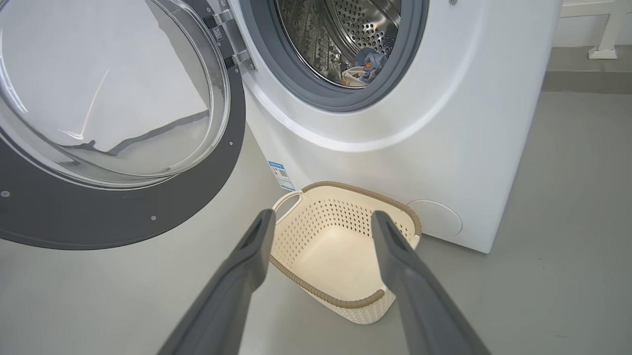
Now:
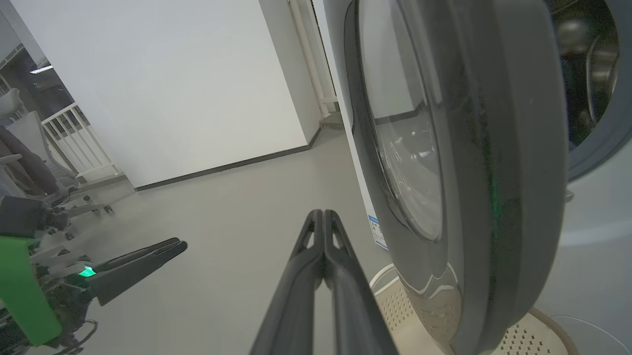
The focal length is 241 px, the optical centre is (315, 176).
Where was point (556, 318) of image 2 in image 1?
[406, 203]
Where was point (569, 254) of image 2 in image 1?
[400, 147]
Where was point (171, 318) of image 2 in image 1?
[79, 312]
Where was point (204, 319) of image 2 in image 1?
[117, 301]
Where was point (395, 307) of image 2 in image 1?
[296, 231]
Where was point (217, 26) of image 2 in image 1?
out of view
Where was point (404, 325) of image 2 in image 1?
[307, 245]
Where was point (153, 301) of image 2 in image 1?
[55, 303]
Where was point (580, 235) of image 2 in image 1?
[403, 130]
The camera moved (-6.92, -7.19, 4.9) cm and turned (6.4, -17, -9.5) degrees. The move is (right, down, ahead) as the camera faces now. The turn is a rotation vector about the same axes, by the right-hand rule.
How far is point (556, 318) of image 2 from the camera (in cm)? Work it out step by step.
Match in image 1: (406, 203)
Lens distortion: too large to triangulate
Estimated depth: about 33.5 cm
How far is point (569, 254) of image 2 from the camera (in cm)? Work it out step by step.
Match in image 1: (400, 147)
Lens distortion: too large to triangulate
Estimated depth: about 28.6 cm
